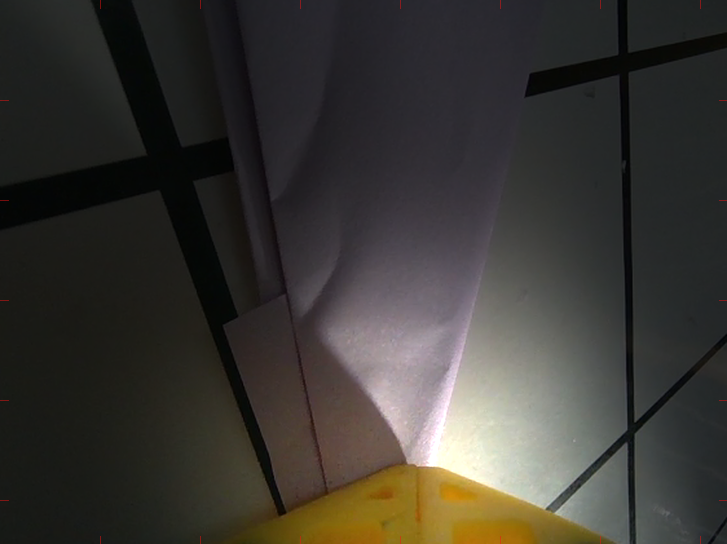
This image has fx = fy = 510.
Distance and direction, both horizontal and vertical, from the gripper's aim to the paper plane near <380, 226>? left by 0.2in, up by 1.9in
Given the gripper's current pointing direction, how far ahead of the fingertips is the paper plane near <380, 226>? 0.2in
